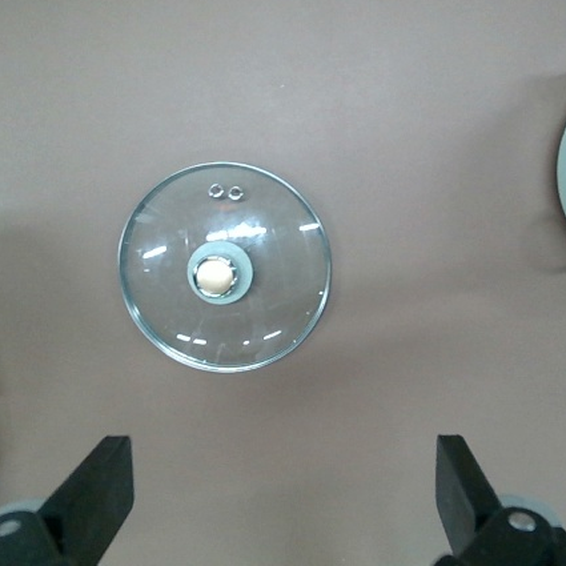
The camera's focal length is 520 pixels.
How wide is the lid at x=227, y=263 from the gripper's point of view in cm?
24 centimetres

